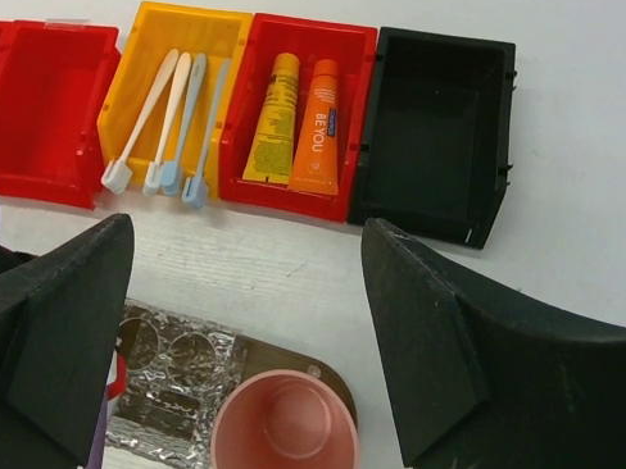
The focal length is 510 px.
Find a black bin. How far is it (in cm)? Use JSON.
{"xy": [432, 163], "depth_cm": 49.6}
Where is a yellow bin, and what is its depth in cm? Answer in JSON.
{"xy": [164, 26], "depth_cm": 53.3}
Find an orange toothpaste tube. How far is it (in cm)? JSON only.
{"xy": [316, 156], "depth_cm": 47.1}
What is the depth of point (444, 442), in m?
0.09
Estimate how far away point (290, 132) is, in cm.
49.0
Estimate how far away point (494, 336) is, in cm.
6.9
